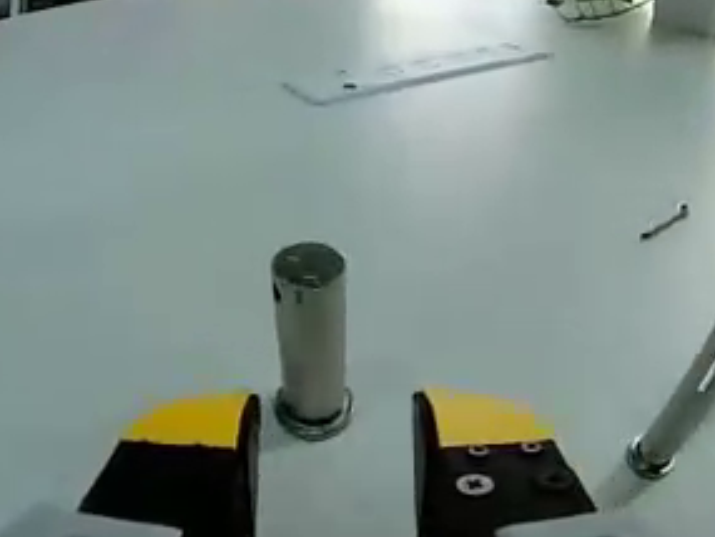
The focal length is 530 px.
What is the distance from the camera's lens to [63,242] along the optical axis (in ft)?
0.776

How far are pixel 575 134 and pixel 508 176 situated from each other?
95mm

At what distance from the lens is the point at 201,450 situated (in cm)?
8.7

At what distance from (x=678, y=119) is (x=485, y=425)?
16.20 inches

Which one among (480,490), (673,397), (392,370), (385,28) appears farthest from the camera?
(385,28)

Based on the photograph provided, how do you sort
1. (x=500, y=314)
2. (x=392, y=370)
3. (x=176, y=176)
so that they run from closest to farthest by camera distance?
(x=392, y=370) → (x=500, y=314) → (x=176, y=176)

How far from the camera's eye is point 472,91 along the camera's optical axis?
41.0 cm

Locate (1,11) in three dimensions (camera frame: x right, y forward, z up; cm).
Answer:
(-305.8, 337.6, 205.2)

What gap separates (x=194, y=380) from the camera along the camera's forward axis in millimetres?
183

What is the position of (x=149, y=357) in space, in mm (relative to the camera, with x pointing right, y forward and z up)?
(-77, 188, -36)

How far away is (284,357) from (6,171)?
0.842ft

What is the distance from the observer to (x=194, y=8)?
63.1 centimetres

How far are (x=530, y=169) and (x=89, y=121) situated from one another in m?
0.310

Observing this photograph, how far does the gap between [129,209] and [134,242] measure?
3.1 centimetres

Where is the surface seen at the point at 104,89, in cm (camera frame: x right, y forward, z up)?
(-21.5, 39.4, 14.5)

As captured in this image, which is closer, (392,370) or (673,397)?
(673,397)

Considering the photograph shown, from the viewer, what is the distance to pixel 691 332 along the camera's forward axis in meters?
0.202

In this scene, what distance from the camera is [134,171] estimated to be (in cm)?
29.1

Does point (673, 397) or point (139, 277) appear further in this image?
point (139, 277)

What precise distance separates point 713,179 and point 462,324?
0.241 meters

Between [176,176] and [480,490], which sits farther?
[176,176]

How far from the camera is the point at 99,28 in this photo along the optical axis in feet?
1.827

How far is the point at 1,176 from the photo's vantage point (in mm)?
278
